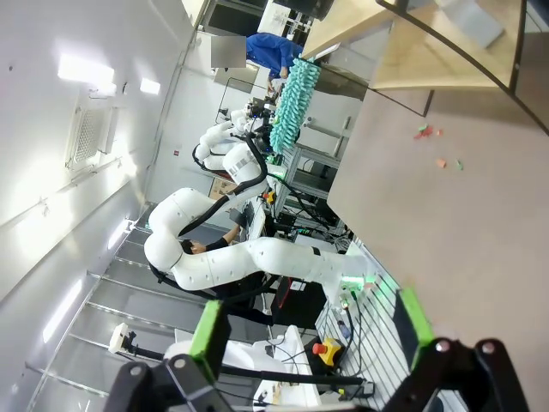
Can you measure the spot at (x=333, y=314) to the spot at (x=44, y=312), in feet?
9.5
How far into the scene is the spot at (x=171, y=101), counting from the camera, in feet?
17.6
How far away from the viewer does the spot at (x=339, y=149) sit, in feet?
11.0
